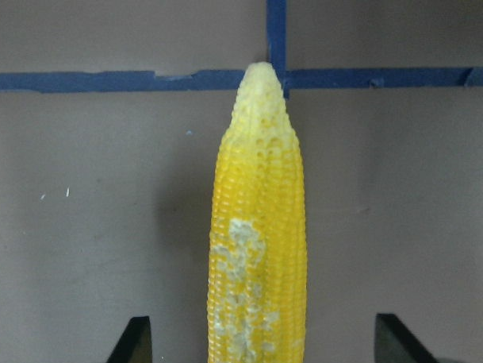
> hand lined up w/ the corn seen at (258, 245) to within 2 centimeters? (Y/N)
N
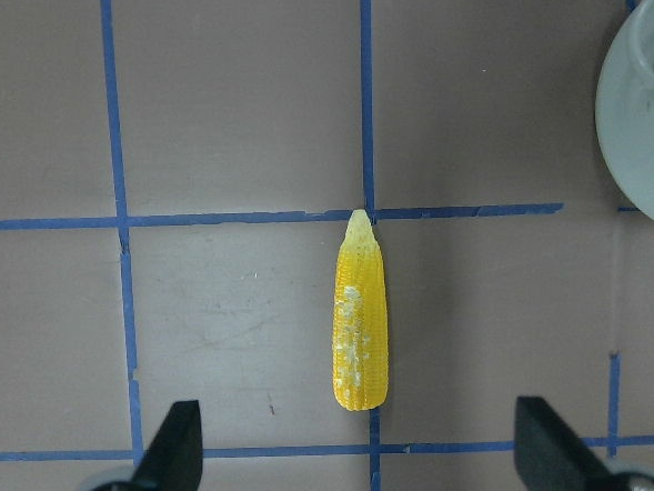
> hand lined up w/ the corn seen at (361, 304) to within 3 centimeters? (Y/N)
N
